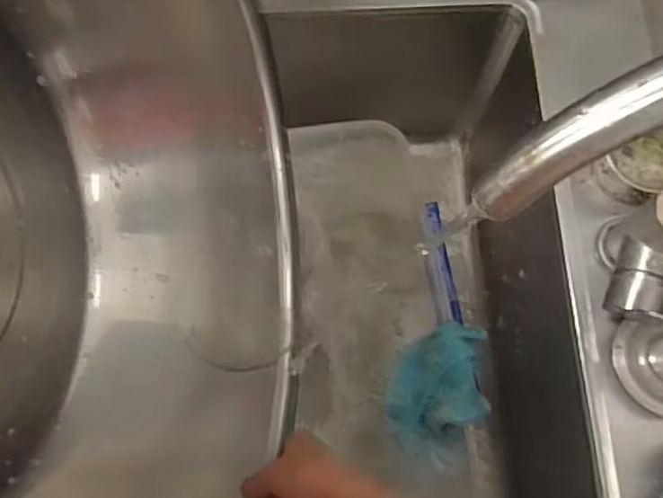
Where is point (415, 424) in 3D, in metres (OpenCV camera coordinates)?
(0.085, 0.177, 0.662)

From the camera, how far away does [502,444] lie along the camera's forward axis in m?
0.744

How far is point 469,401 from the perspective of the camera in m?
0.634

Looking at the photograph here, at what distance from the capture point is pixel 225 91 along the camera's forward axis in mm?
593

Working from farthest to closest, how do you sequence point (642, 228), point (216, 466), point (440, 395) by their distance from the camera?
1. point (440, 395)
2. point (216, 466)
3. point (642, 228)

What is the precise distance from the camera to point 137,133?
0.584 metres

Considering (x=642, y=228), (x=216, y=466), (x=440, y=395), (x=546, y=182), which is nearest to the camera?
(x=546, y=182)

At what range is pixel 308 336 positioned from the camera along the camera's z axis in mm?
700

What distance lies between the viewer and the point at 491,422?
0.754 m

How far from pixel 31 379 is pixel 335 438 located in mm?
293

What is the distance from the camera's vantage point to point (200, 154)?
1.995ft

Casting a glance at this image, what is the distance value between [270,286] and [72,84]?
25.6 centimetres

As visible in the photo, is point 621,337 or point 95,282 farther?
point 95,282

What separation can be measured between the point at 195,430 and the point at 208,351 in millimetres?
73

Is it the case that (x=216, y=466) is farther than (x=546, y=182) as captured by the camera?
Yes

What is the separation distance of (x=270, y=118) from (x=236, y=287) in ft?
0.551

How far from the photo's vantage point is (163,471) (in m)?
0.538

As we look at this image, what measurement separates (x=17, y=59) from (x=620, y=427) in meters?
0.556

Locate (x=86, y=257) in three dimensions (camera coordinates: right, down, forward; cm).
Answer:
(-23.0, 0.8, 61.5)

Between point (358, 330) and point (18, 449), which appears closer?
point (18, 449)

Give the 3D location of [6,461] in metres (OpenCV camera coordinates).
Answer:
(-0.245, 0.160, 0.494)

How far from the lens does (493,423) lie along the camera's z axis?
0.752 m

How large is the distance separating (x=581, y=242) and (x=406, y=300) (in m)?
0.216
